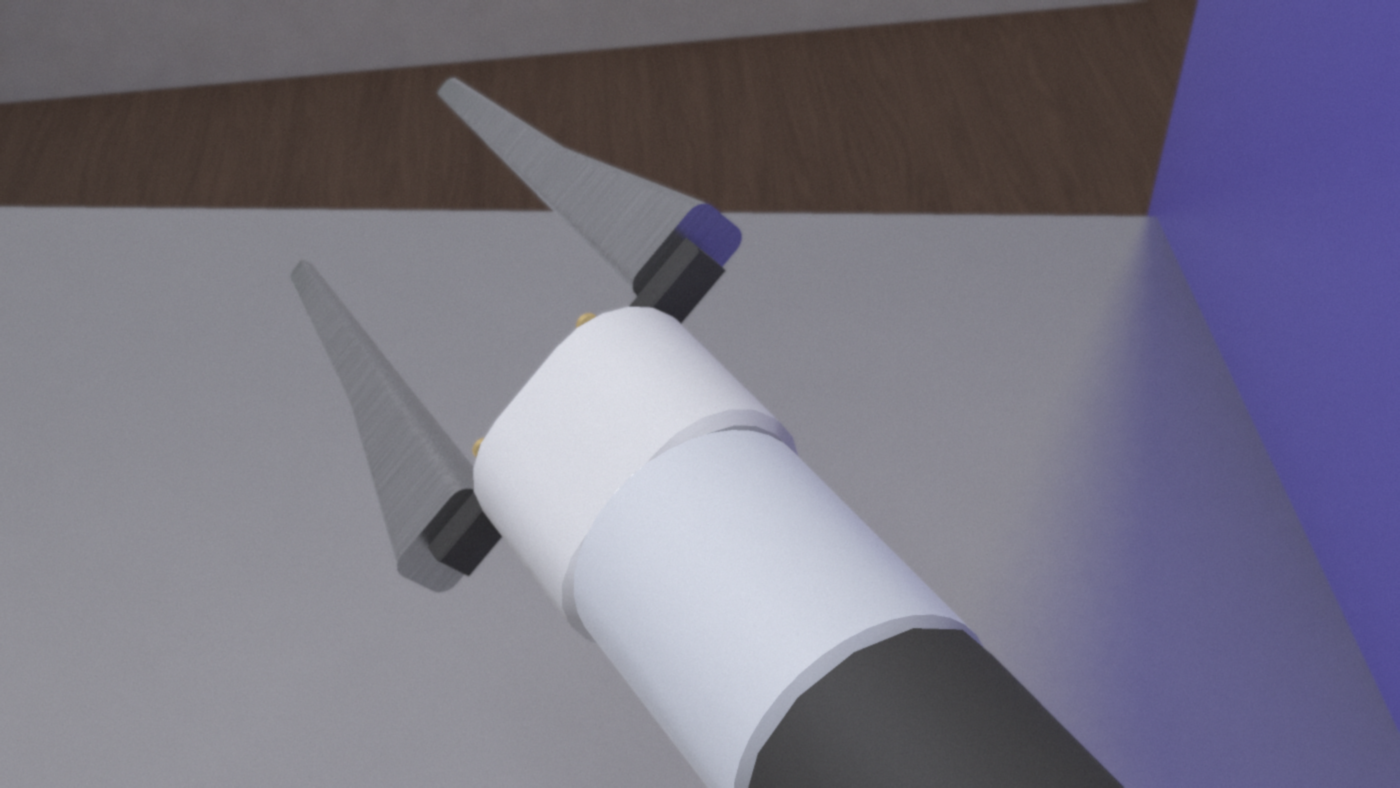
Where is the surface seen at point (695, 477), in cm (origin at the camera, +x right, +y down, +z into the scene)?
(-0.1, 1.5, 35.5)

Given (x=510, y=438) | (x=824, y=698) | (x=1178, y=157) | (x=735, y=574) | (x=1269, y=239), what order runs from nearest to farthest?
(x=824, y=698) → (x=735, y=574) → (x=510, y=438) → (x=1269, y=239) → (x=1178, y=157)

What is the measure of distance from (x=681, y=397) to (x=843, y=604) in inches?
2.59

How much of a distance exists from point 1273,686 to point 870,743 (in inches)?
18.10

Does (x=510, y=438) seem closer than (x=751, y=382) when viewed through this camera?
Yes

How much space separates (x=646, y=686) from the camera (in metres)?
0.349

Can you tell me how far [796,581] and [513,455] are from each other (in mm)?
83

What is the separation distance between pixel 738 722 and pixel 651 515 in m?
0.047

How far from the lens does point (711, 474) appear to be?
355mm

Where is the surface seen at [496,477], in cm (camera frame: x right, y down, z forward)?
(-4.1, 1.7, 39.5)

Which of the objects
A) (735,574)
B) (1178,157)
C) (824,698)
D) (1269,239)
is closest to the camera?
(824,698)

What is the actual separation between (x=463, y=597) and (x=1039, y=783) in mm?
463

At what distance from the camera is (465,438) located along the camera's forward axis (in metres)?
0.809

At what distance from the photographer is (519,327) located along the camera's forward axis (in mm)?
873

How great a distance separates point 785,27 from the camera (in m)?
2.950

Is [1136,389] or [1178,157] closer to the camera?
[1136,389]

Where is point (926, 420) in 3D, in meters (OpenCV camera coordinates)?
(0.098, 0.011, 0.836)

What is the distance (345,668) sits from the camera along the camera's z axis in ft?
2.307

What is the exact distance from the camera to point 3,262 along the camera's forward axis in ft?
2.918

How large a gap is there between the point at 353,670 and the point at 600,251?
327 mm

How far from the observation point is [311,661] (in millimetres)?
705

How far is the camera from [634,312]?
1.310 ft
